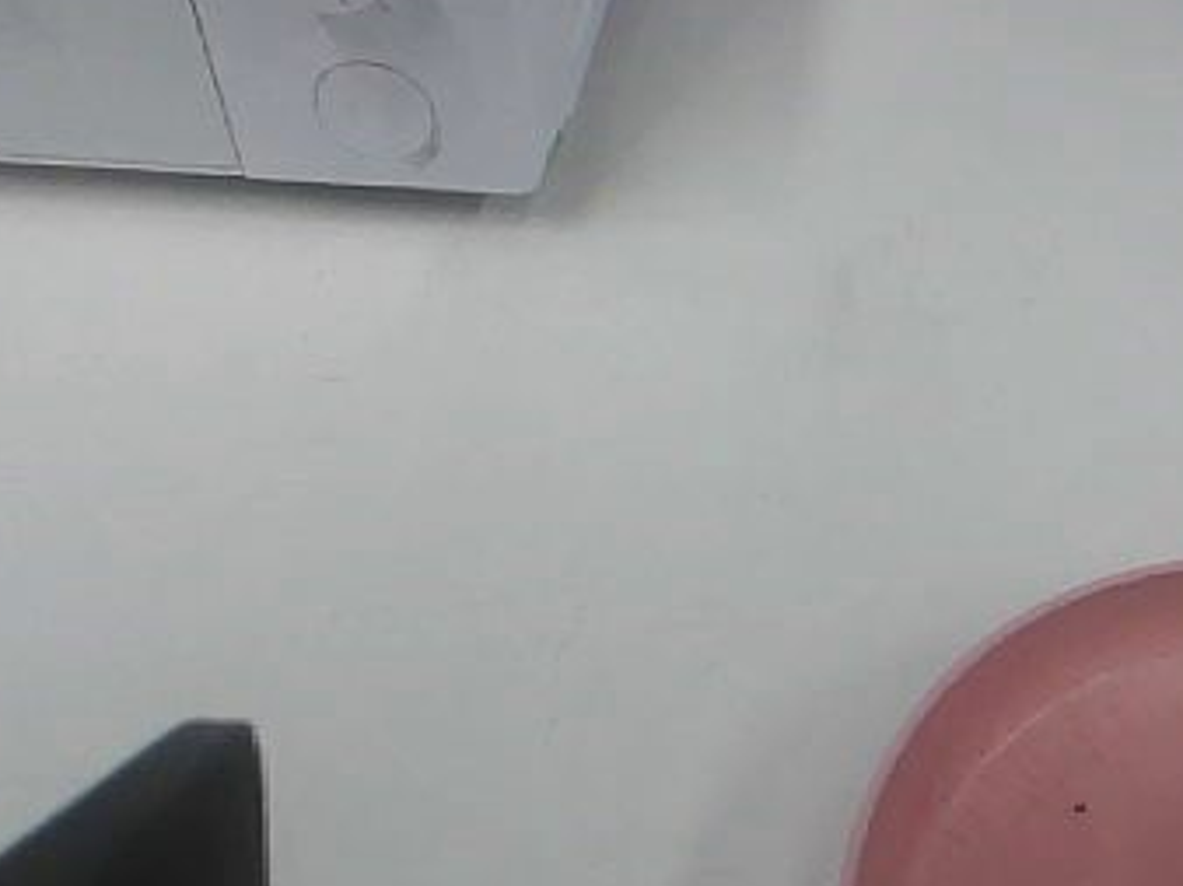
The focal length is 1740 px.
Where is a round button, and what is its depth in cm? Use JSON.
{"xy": [376, 106], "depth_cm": 51.3}
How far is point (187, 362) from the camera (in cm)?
49.8
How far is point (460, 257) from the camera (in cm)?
53.0
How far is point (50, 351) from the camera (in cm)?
50.1
